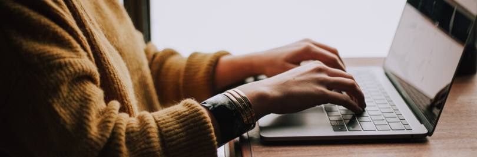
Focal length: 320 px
### What depth does the camera see the laptop keyboard at (372, 112) at in centimeters? Leave out the unit.
44.6

